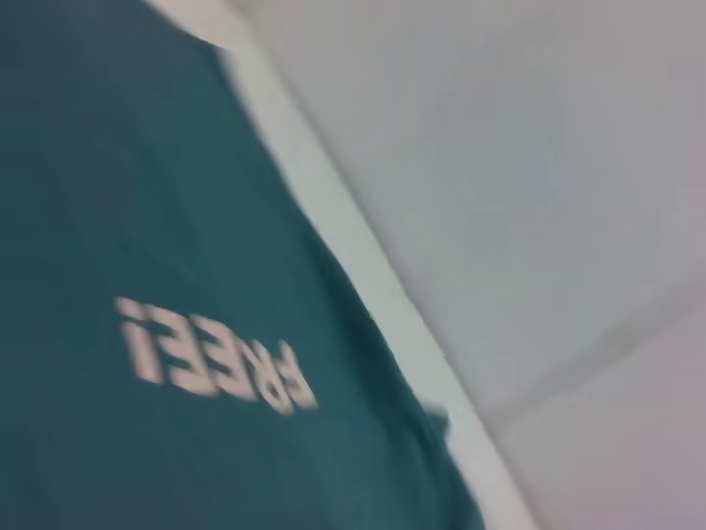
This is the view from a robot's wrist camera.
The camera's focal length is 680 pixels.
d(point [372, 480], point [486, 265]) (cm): 48.7
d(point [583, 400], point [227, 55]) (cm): 61.4
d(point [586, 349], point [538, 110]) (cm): 32.4
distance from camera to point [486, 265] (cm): 91.9
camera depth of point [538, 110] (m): 0.927
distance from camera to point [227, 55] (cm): 87.1
